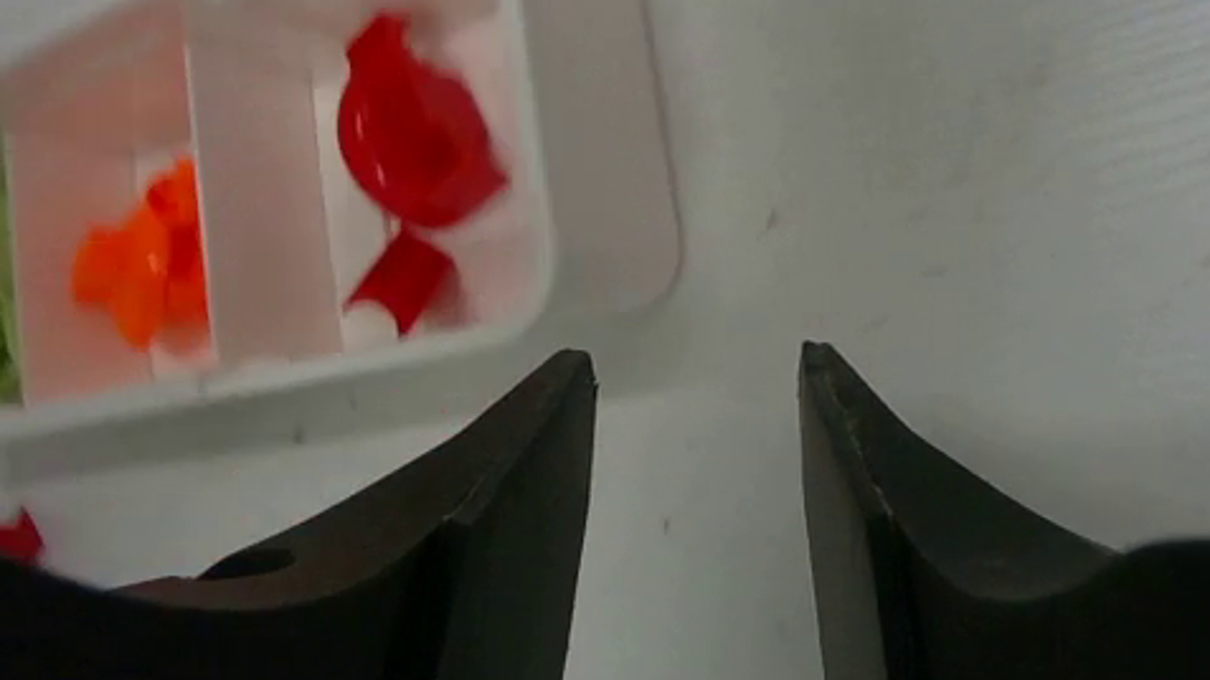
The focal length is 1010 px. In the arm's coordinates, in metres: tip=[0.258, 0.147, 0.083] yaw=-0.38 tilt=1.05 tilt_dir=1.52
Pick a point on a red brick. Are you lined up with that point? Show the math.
Red brick: pixel (6, 531)
Going straight down, the gripper lands at: (859, 354)
Gap right in the image: about -0.313 m
Gap up in the image: about -0.061 m
Image right, in the arm's axes = (cos(yaw), sin(yaw)) = (cos(-0.38), sin(-0.38)) = (0.929, -0.371)
Image up, in the arm's axes = (-sin(yaw), cos(yaw)) = (0.371, 0.929)
Move = gap right * image right + gap up * image up = -0.313 * (0.929, -0.371) + (-0.061) * (0.371, 0.929) = (-0.313, 0.059) m
New position = tip + move = (0.258, 0.147) + (-0.313, 0.059) = (-0.055, 0.206) m
Length of the move = sqrt((-0.313)^2 + 0.059^2) = 0.319 m
Lined up (within 0.02 m)? 0.319 >= 0.02, so no
